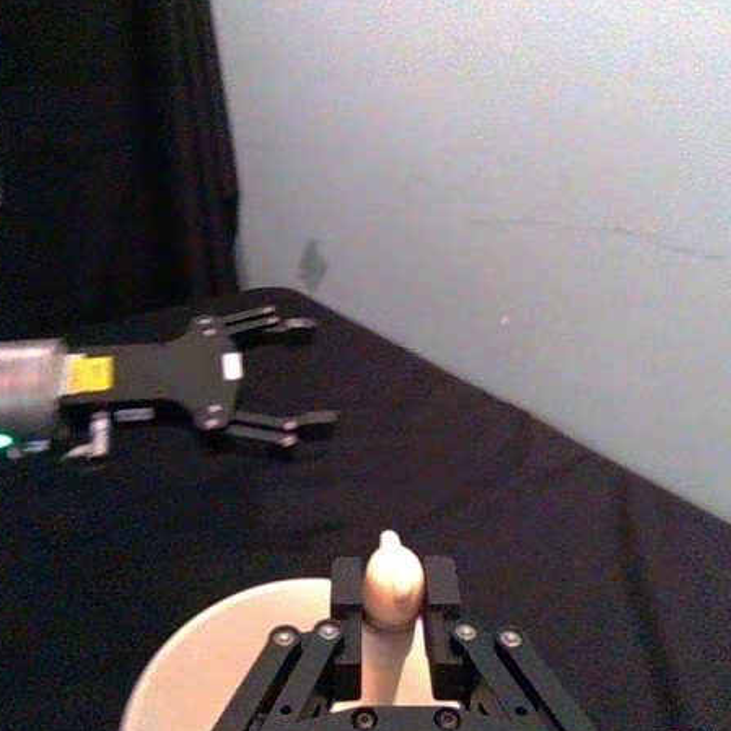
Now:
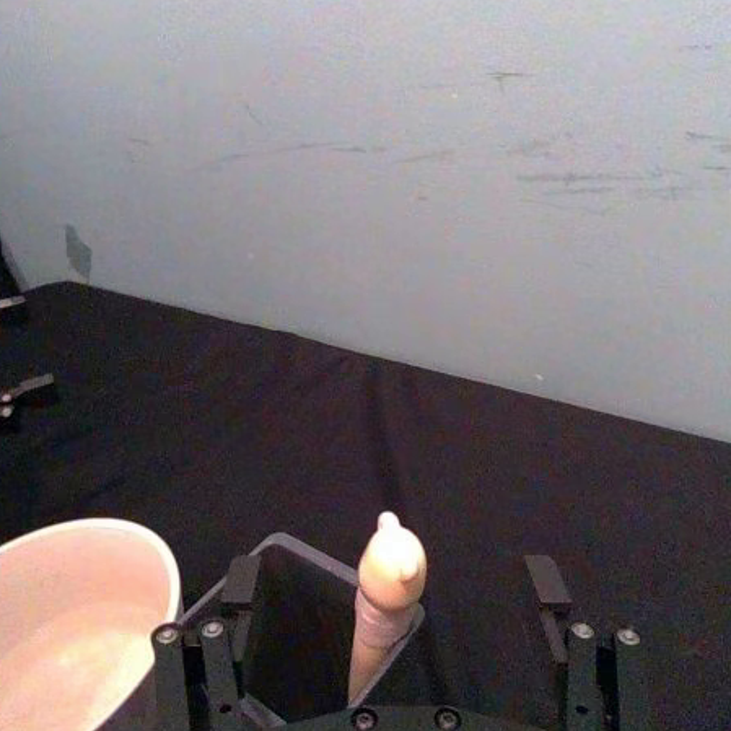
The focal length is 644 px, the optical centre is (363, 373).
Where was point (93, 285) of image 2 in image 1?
[316, 300]
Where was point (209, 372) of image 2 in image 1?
[435, 429]
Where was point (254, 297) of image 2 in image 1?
[493, 361]
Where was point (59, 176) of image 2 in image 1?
[320, 193]
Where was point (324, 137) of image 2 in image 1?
[643, 228]
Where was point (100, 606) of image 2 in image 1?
hidden
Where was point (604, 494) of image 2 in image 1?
out of view
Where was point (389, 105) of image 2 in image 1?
out of view
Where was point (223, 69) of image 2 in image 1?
[544, 134]
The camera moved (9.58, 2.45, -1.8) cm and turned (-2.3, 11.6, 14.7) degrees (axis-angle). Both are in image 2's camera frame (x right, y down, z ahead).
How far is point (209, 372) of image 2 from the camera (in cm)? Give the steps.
Same point in image 1: (435, 429)
Lens distortion: small
Without the rotation = (435, 429) rotated by (2.3, -11.6, -14.7) degrees = (314, 400)
Parallax in x = 314 − 209 = 105 px
Pixels from centre = 314 − 363 = -49 px
Depth = (focal length × move right − pixels from centre × move ahead) ÷ parallax = (644 × 9.58 − (-49) × (-1.8)) ÷ 105 = (6169.52 − 88.2) ÷ 105 = 6081.32 ÷ 105 = 57.9 cm
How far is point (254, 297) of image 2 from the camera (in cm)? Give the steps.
Same point in image 1: (493, 361)
Lens distortion: small
Without the rotation = (493, 361) rotated by (2.3, -11.6, -14.7) degrees = (352, 320)
Parallax in x = 352 − 254 = 98 px
Pixels from centre = 352 − 363 = -11 px
Depth = (focal length × move right − pixels from centre × move ahead) ÷ parallax = (644 × 9.58 − (-11) × (-1.8)) ÷ 98 = (6169.52 − 19.8) ÷ 98 = 6149.72 ÷ 98 = 62.8 cm
